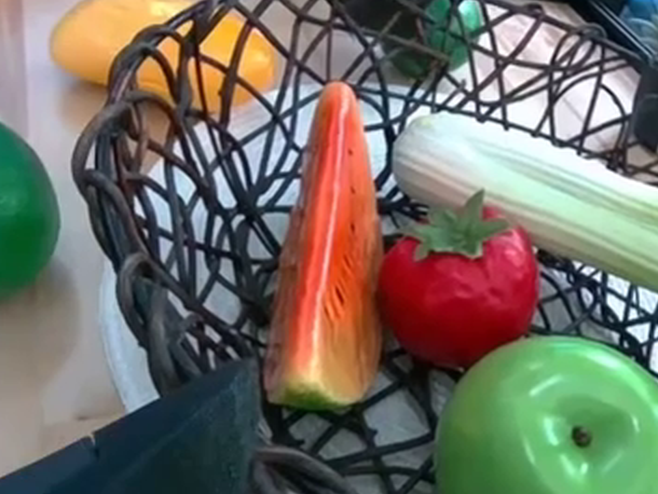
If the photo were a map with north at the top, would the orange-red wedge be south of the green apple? no
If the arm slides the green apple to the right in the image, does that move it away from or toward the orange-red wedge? away from
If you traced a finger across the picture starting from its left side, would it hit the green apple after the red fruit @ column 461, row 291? yes
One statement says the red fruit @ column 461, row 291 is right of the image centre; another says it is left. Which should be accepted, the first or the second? the first
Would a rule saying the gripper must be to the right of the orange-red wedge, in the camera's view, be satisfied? yes
